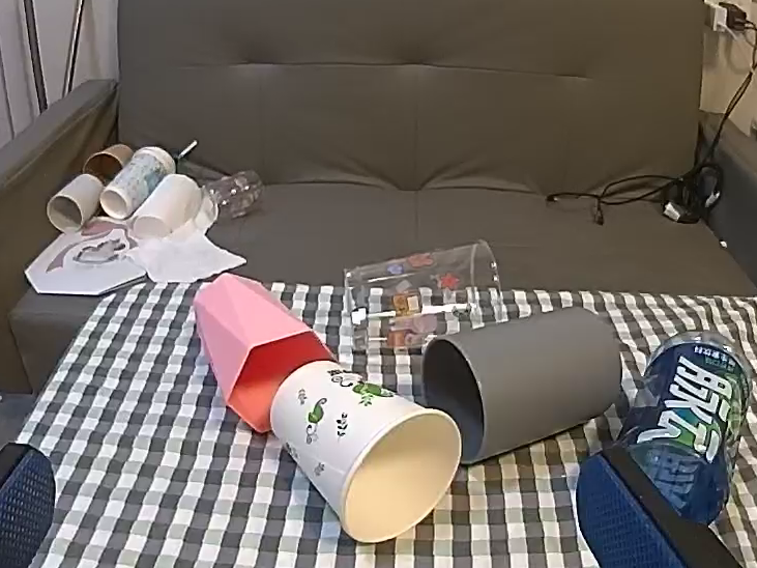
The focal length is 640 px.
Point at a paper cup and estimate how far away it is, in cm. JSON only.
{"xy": [380, 475], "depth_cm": 29.9}
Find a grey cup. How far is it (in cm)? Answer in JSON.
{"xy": [519, 381], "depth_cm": 30.8}
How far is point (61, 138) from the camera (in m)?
1.059
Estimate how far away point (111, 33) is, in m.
1.269
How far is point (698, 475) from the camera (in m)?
0.249
